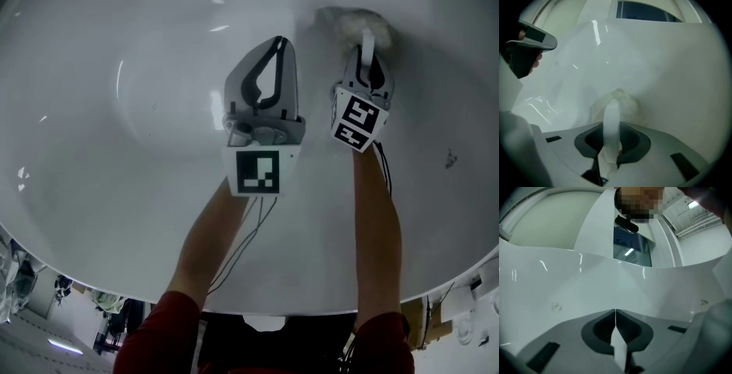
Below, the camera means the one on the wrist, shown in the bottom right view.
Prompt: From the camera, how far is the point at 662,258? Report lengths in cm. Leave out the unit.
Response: 73.6

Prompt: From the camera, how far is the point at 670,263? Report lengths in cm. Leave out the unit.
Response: 63.4

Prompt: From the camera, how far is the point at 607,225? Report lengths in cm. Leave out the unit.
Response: 31.1

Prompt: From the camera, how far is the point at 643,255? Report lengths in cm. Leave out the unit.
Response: 96.0

